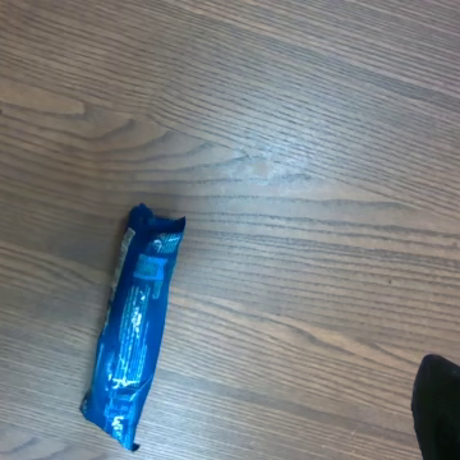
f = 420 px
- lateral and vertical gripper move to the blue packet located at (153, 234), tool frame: 2.4cm to the left / 6.1cm down
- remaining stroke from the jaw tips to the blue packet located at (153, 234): 19.5cm
